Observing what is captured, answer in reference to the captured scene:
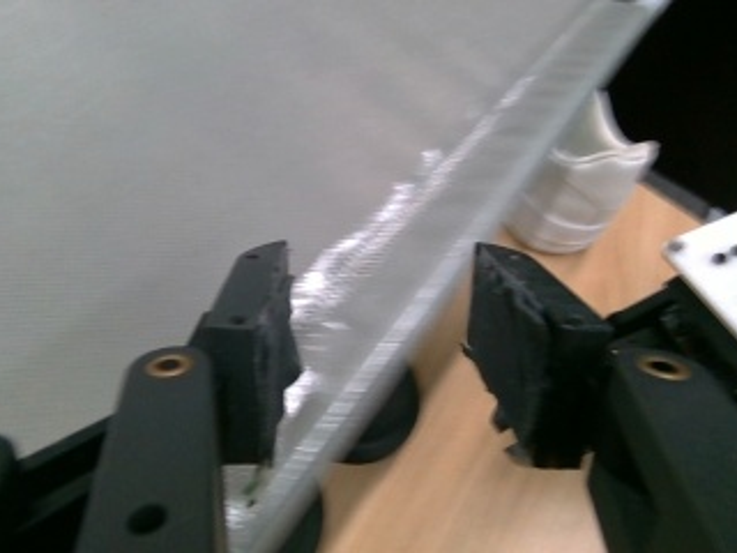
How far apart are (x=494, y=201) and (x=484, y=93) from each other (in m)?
0.067

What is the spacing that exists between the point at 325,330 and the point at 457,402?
23.4cm

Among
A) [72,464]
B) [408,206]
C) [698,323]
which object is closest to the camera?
[72,464]

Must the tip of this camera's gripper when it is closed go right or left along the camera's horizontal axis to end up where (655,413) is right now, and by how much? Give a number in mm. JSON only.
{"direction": "right", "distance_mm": 34}

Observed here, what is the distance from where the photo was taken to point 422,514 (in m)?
0.299

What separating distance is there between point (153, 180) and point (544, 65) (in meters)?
0.177

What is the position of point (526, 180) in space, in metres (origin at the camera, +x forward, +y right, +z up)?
(0.176, 0.054, 0.033)

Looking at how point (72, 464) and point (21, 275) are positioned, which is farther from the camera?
point (21, 275)

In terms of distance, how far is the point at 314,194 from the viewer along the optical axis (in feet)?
0.535

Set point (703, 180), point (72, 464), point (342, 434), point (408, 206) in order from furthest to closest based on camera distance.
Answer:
point (703, 180) → point (408, 206) → point (342, 434) → point (72, 464)

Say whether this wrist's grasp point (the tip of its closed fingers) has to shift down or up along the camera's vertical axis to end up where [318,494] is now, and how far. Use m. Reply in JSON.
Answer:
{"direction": "down", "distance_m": 0.111}

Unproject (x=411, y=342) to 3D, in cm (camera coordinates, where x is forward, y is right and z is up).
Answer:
(13.3, 1.1, -1.7)

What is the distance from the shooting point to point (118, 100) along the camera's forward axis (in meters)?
0.150

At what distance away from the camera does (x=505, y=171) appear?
0.564 ft

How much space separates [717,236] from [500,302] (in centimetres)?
16.8

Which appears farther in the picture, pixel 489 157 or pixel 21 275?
pixel 489 157

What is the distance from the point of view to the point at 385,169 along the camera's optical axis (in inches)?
6.82

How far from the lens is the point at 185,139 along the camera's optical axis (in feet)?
0.510

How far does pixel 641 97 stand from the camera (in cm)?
89.9

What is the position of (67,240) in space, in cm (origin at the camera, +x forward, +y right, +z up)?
(13.4, -8.5, 1.0)

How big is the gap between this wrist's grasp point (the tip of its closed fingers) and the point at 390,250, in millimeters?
42

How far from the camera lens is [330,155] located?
0.170 m

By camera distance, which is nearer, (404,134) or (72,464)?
(72,464)

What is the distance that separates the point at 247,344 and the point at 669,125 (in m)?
1.006

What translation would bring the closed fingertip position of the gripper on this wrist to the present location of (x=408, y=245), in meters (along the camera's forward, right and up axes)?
(0.040, 0.010, 0.011)

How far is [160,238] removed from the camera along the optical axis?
144mm

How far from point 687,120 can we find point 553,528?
80.6 cm
